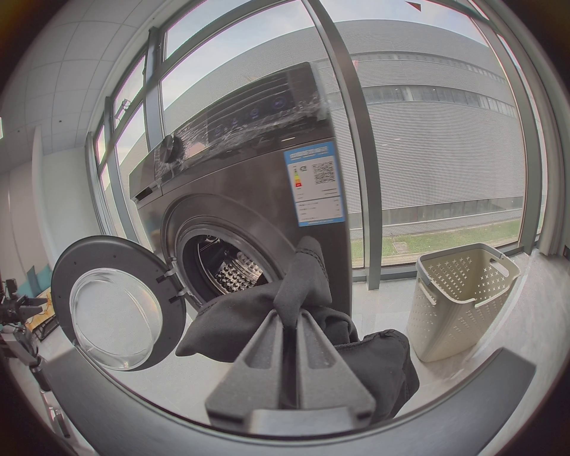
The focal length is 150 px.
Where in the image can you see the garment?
[238,327]

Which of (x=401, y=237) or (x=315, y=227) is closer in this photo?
(x=315, y=227)

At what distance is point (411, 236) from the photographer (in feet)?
2.530

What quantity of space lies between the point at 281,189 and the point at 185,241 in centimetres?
28.4

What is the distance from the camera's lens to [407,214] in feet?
2.439

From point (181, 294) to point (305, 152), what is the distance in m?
0.523

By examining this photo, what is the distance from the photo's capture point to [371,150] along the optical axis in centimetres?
57.4

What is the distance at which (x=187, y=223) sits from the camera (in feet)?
1.055

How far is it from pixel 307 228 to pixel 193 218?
0.250 m

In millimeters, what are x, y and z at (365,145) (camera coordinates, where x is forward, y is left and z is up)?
(575, -345, 354)

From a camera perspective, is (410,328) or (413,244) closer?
(410,328)

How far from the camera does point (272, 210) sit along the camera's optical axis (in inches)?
9.30

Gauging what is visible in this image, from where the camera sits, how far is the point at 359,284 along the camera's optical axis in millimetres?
869

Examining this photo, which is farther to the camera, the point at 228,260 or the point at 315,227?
the point at 228,260

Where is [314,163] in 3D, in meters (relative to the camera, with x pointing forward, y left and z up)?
(0.194, -0.039, 0.085)

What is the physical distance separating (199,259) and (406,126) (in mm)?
1122

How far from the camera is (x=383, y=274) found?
0.822 m

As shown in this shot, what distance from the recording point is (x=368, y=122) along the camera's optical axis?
53.5 cm
